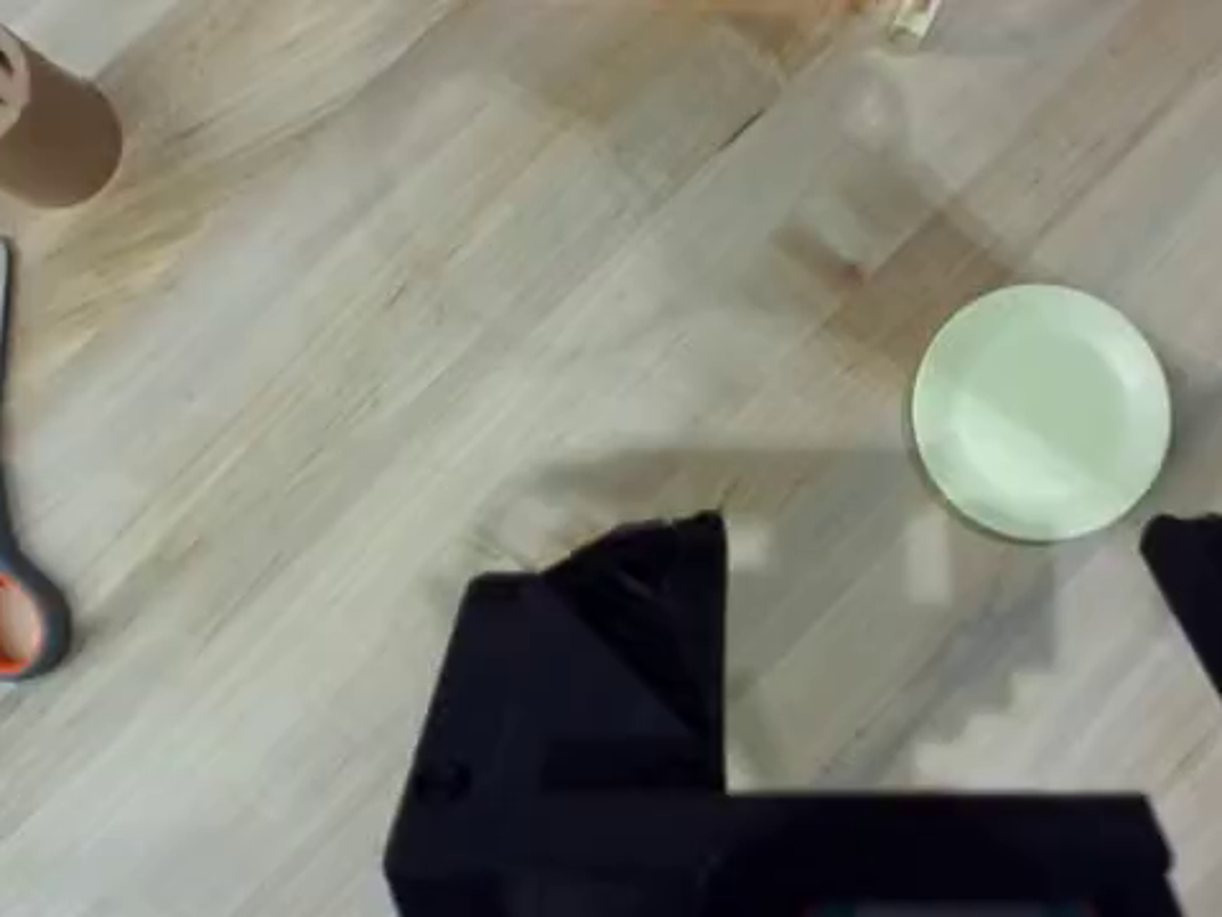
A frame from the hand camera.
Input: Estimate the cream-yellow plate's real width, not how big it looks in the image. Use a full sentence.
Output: Measured across, the cream-yellow plate comes to 11.7 cm.
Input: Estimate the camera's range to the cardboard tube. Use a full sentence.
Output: The distance between the lens and the cardboard tube is 36.9 cm.
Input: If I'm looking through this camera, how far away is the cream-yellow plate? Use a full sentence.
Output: The cream-yellow plate sits 41.5 cm from the camera.
